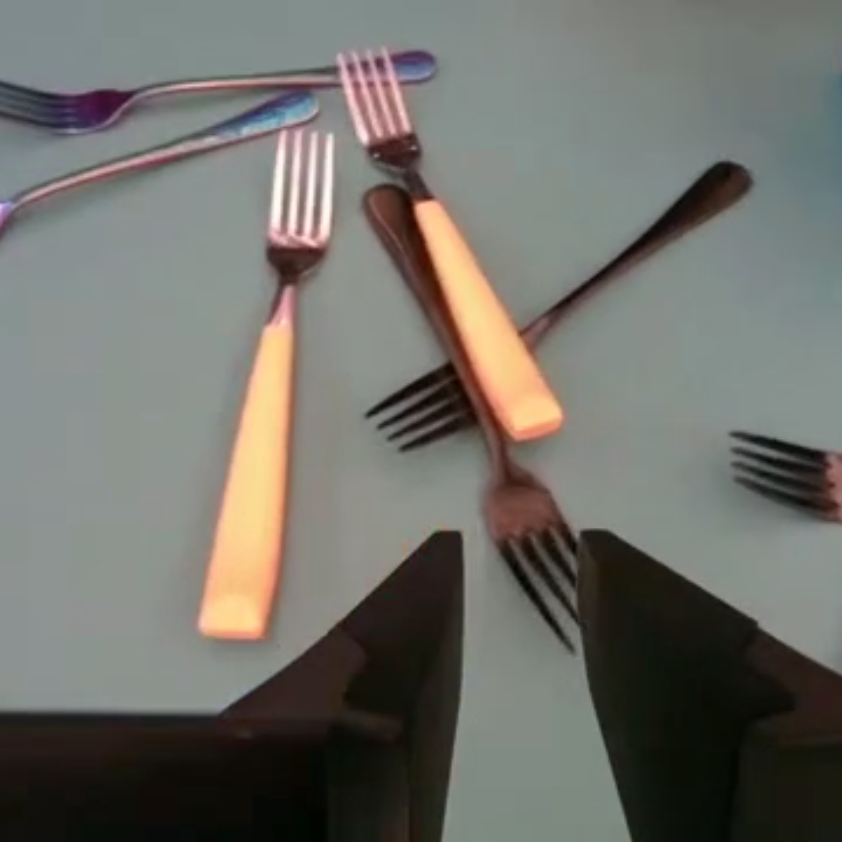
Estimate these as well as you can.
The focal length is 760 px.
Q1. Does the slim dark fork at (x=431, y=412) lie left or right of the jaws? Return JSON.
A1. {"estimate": "left"}

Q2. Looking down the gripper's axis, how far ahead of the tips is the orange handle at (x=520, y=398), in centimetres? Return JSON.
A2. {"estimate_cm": 14.2}

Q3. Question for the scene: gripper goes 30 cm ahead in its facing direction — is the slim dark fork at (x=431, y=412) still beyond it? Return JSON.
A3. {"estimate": false}

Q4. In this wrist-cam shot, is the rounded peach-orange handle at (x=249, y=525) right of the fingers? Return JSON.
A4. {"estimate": false}

